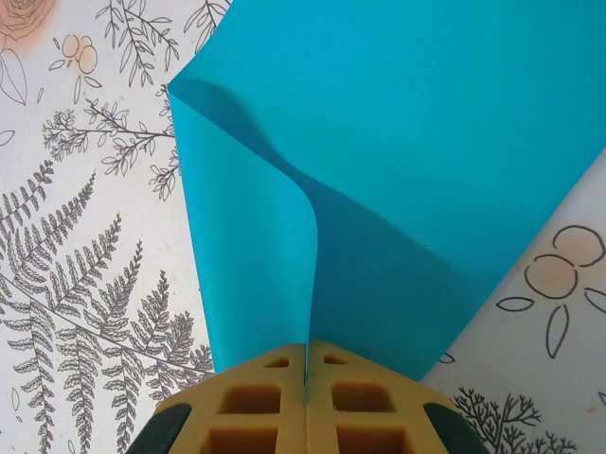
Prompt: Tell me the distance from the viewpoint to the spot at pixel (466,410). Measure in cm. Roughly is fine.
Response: The camera is 8 cm from the spot at pixel (466,410).

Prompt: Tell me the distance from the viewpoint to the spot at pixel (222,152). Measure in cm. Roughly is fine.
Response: The camera is 10 cm from the spot at pixel (222,152).

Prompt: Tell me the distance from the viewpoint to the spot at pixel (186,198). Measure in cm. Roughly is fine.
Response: The camera is 11 cm from the spot at pixel (186,198).

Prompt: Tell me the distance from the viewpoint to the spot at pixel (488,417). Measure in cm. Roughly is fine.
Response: The camera is 8 cm from the spot at pixel (488,417).

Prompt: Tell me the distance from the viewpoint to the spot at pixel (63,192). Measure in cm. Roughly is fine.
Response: The camera is 13 cm from the spot at pixel (63,192).

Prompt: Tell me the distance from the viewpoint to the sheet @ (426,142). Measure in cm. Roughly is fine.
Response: The camera is 8 cm from the sheet @ (426,142).

